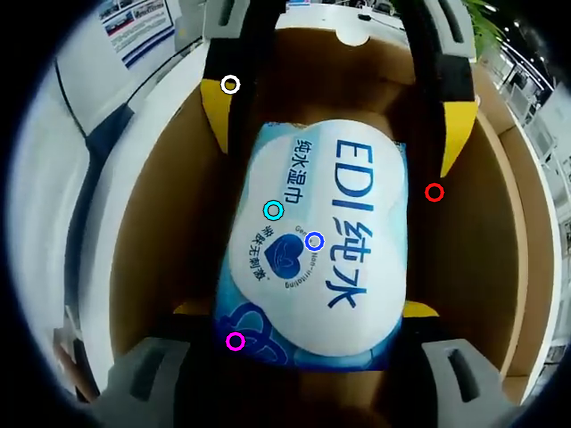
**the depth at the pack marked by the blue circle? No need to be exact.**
Measured from the camera, the pack marked by the blue circle is 7 centimetres away.

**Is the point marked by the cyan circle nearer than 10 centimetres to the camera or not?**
yes

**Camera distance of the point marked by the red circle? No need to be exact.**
The camera depth at the point marked by the red circle is 10 centimetres.

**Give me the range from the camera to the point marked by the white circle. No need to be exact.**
From the viewpoint of this photo, the point marked by the white circle is 7 centimetres away.

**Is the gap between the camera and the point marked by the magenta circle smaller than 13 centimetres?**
yes

